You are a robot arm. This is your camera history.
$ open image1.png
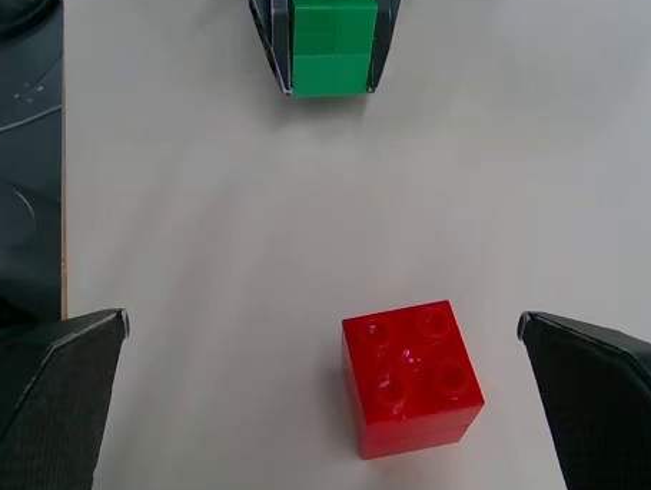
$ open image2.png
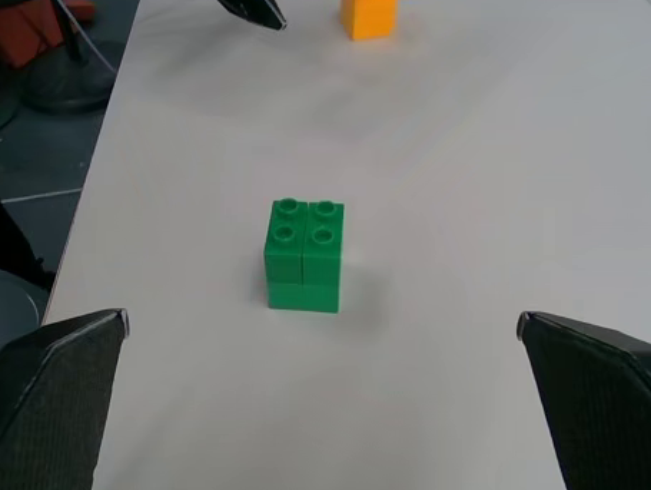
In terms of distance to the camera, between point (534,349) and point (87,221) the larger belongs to point (87,221).
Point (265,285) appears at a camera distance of 253 mm.
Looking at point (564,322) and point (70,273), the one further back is point (70,273).
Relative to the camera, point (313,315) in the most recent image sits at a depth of 243 mm.
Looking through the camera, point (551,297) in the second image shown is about 246 mm away.
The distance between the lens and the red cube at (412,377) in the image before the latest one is 146 mm.
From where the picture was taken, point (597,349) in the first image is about 81 mm away.
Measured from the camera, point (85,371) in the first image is 79 mm away.
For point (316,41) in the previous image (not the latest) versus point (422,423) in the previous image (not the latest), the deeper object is point (316,41) in the previous image (not the latest).
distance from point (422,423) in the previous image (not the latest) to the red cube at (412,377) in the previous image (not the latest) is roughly 12 mm
